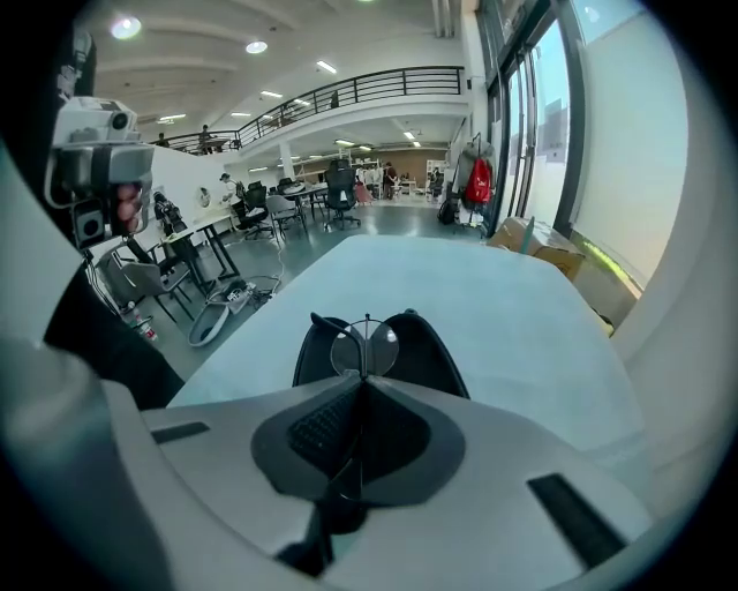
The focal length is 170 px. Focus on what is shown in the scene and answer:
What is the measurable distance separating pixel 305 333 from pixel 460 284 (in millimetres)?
266

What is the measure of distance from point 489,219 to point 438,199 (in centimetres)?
265.7

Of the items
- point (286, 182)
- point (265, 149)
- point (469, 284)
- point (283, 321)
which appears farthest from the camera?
point (265, 149)

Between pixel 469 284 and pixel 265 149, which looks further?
pixel 265 149

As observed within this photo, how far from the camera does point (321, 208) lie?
419.3 cm

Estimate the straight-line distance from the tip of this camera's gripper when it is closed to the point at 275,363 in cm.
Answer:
13.9

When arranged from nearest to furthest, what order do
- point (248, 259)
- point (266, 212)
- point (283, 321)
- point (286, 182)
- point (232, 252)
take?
point (283, 321) → point (248, 259) → point (232, 252) → point (266, 212) → point (286, 182)

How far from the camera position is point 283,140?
4168 millimetres

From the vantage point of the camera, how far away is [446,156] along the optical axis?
3.916 metres

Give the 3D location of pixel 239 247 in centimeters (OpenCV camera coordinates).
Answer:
(-240.9, -80.7, 279.4)

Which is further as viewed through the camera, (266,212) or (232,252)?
(266,212)

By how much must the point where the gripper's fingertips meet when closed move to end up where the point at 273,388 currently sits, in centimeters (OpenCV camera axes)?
(-9.5, 5.5, 5.6)

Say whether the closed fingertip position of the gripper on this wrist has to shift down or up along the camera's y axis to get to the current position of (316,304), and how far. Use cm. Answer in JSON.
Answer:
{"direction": "up", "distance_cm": 3.0}

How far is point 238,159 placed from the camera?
4093mm

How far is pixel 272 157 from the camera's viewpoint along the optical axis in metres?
4.732

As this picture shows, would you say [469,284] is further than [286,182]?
No

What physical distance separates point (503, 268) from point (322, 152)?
273.18 inches

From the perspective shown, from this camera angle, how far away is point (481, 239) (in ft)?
8.440

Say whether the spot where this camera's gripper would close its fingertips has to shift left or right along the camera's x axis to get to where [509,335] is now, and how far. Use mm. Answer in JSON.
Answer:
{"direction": "right", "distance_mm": 194}

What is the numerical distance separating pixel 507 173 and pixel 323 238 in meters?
3.015

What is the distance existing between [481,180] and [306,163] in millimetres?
5473

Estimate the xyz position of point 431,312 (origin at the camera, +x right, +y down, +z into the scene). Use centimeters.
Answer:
(9.3, 3.1, 23.7)

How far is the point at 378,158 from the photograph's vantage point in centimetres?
460.8

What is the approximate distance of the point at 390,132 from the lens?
388.3 cm

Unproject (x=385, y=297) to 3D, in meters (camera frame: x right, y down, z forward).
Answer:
(0.030, 0.011, 0.275)

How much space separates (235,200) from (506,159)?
212.18 inches

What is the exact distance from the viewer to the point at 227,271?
6.204 ft
